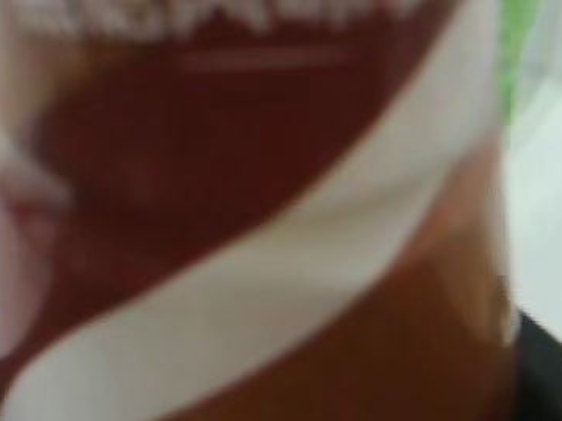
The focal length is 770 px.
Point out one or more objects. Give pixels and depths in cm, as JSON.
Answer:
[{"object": "bottle", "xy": [243, 183], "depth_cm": 6.8}]

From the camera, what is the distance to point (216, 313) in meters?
0.07

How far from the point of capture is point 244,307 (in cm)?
6.9

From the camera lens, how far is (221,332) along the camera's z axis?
0.225ft

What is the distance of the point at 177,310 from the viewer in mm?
69

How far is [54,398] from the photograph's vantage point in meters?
0.07

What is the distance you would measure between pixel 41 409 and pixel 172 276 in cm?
1.9

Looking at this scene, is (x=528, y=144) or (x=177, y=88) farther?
(x=528, y=144)

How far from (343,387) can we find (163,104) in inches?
1.19

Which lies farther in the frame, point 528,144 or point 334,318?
point 528,144

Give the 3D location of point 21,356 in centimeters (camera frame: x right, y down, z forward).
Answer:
(-2.6, 1.4, 7.6)

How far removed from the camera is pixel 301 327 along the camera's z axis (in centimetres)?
6.9

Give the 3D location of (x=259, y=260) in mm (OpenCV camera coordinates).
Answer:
(-2, 4, 69)

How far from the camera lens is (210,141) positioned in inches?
2.65

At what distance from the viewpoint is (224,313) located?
0.225 ft
